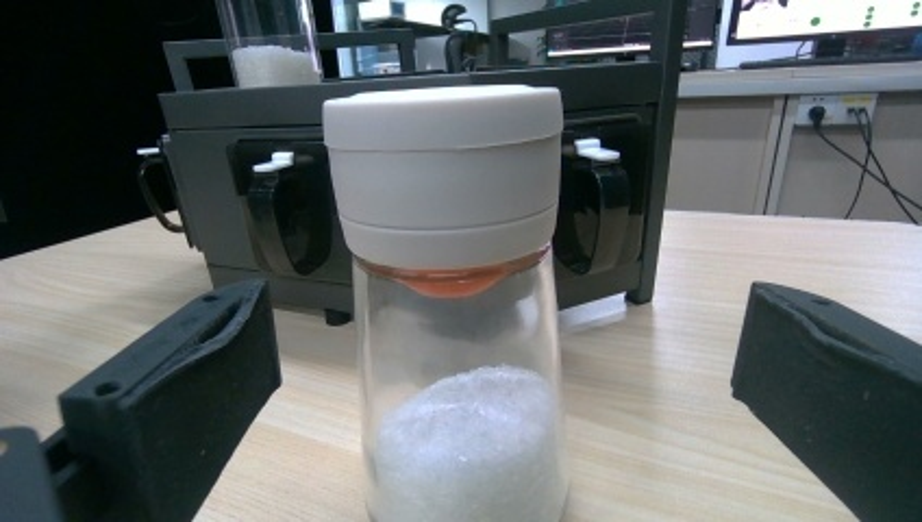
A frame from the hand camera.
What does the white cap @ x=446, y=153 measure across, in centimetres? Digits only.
4
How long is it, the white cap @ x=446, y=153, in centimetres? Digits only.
5
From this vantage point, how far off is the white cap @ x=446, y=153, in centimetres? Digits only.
10
